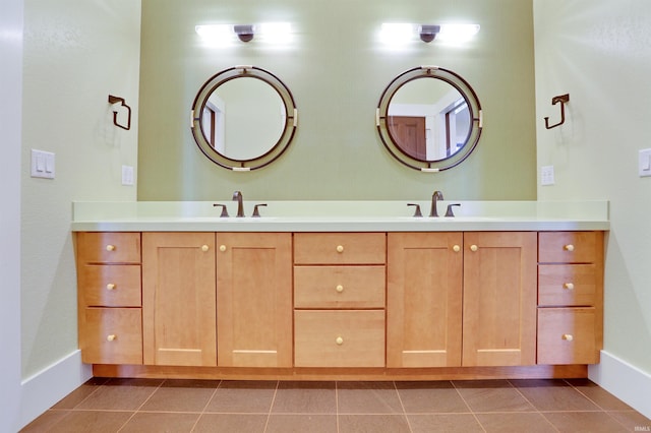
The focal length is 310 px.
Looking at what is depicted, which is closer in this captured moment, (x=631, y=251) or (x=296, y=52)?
(x=631, y=251)

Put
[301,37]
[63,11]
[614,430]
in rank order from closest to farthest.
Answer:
[614,430], [63,11], [301,37]

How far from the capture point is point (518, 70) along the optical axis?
2010 millimetres

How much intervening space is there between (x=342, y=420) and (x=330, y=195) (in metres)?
1.21

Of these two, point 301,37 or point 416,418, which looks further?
point 301,37

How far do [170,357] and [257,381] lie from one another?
439 mm

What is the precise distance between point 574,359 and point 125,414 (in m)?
2.07

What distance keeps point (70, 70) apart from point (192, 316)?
132 centimetres

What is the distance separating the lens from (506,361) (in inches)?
59.1

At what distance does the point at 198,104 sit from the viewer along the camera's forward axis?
2.02 metres

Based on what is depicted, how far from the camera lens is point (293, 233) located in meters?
1.50

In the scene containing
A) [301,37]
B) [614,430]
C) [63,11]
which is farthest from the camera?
[301,37]

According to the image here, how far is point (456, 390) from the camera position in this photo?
4.93 ft

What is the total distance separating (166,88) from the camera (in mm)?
2012

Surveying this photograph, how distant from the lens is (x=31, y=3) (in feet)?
4.35

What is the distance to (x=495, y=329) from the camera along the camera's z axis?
1504 millimetres

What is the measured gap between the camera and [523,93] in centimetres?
201

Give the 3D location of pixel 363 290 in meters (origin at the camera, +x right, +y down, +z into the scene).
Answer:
(0.18, 0.35, 1.50)

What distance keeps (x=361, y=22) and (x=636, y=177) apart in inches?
66.0

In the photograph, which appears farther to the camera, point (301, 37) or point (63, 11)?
point (301, 37)

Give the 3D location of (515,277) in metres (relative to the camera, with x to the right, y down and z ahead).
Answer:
(0.91, 0.29, 1.50)

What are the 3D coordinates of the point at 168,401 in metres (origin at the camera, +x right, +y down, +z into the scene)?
(-0.71, 0.84, 1.43)

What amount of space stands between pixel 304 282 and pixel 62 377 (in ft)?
3.88
